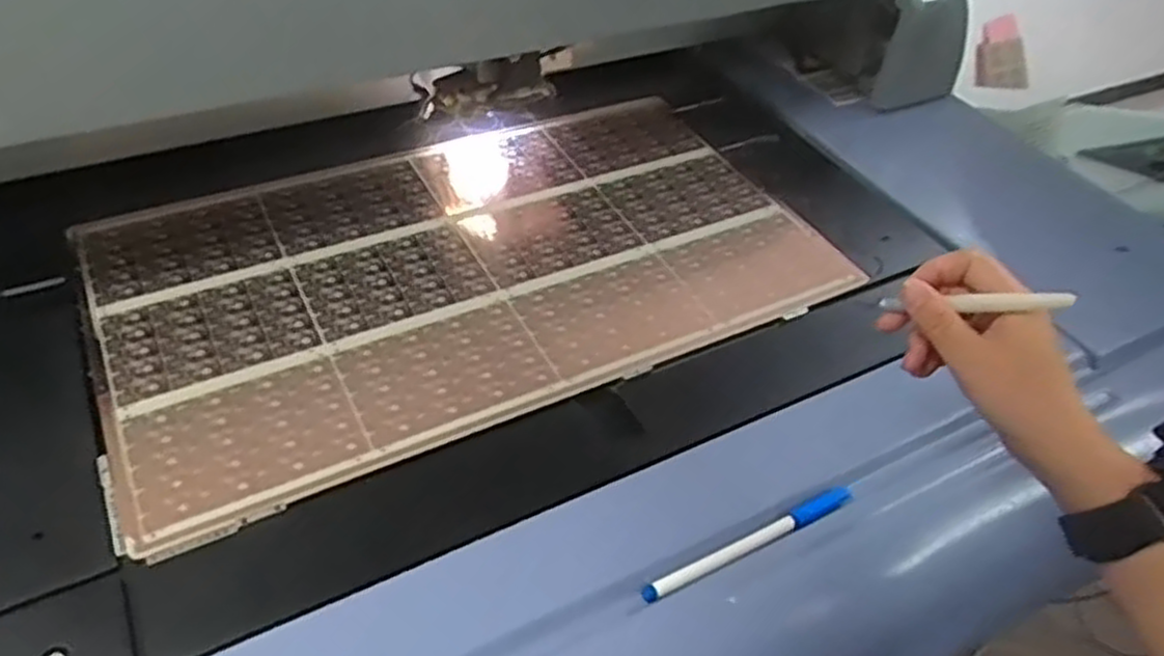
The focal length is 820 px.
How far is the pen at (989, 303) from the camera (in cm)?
45.7
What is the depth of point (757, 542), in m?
0.512
